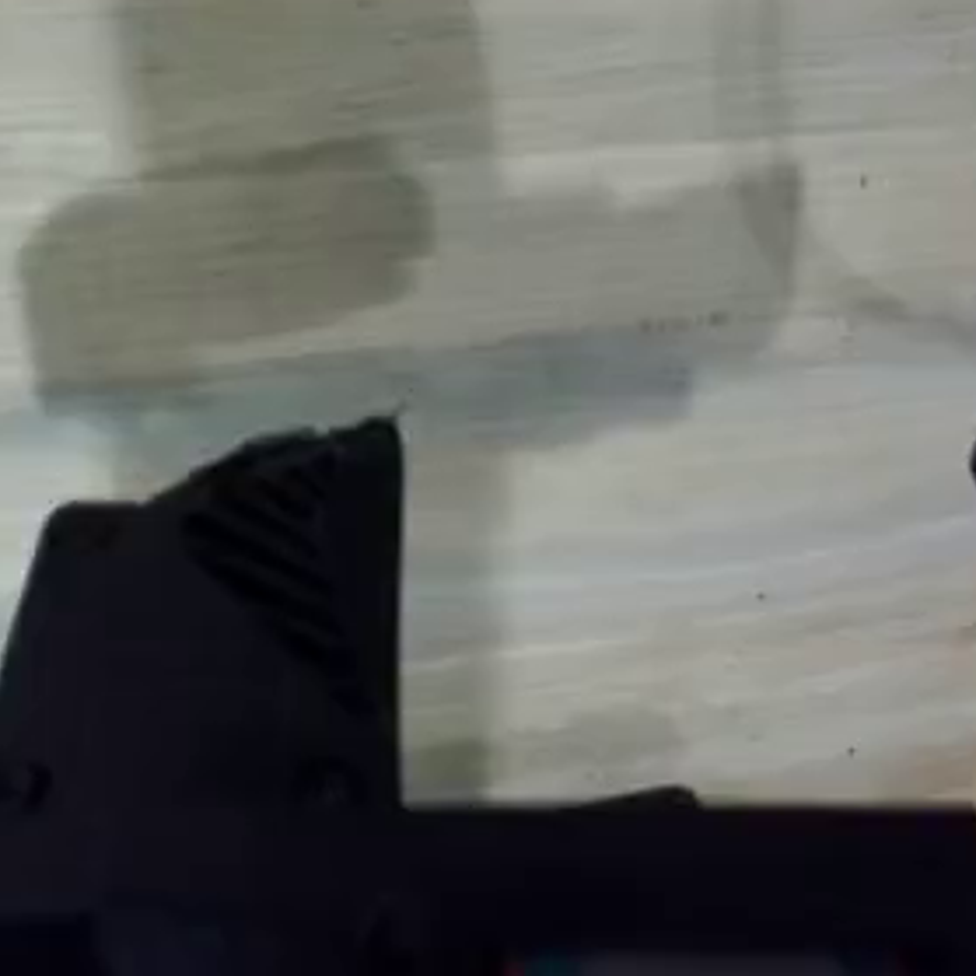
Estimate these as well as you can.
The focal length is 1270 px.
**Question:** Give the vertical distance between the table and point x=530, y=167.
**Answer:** Measured up from the table, point x=530, y=167 is at 0.000 m.

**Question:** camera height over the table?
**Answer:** The lens's height over the table is 0.291 m.

